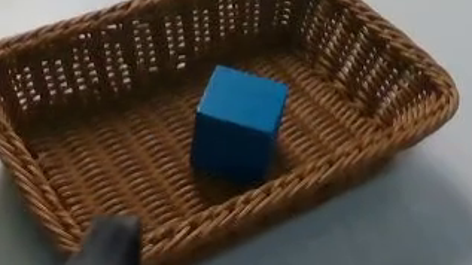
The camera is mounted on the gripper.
depth of the basket (millimeters)	617
est. distance the blue cube located at (238, 122) to the basket located at (58, 55) (millimeters)	137
the blue cube estimated length (millimeters)	71
width across the blue cube (millimeters)	51
the blue cube z-depth (millimeters)	564
